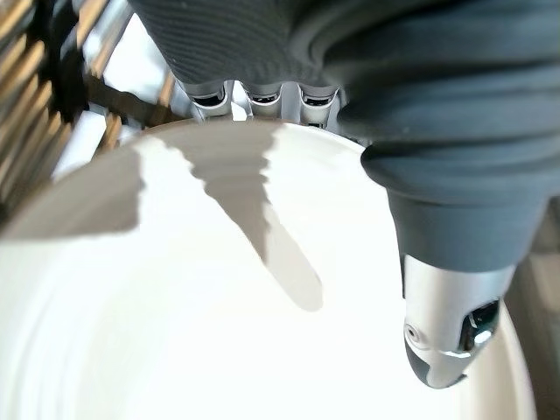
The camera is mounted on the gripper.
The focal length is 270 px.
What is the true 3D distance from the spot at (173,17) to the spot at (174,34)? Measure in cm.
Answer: Approximately 0.8cm
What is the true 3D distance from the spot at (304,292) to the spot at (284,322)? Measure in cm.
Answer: Approximately 1.9cm
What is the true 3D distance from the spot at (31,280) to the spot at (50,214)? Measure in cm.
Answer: Approximately 2.8cm
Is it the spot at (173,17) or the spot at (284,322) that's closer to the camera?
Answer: The spot at (173,17)
